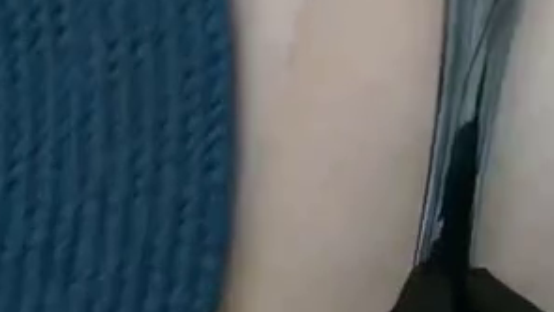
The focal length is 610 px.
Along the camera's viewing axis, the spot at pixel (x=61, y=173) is 12.0 centimeters out.
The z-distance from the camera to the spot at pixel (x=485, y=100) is 10.3 centimeters.
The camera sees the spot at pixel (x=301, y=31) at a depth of 11.1 centimeters.
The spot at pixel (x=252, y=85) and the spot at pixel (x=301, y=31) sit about 1.3 centimeters from each other.
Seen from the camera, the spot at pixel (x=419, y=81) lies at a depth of 10.6 centimeters.
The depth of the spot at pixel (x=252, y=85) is 11.3 centimeters.
